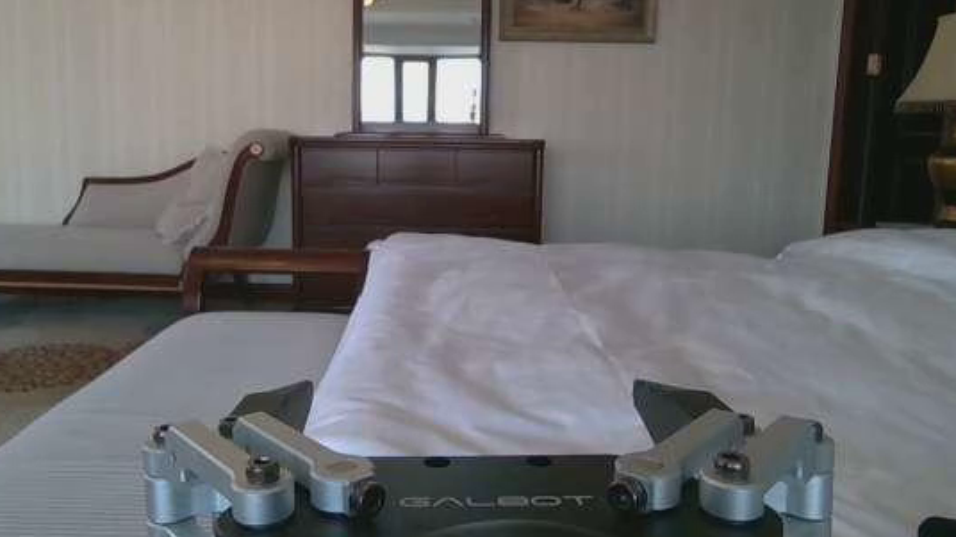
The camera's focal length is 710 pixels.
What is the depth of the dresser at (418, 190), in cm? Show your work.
True size ≈ 113.7 cm
Edges: (293, 190), (541, 190)
Size in the image = 541 - 293 = 248 px
Depth = focal length · true size / size in the image = 710 · 113.7 / 248 = 325.5 cm
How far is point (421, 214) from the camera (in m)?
3.247
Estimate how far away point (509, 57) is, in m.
3.624
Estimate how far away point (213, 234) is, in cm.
299.3
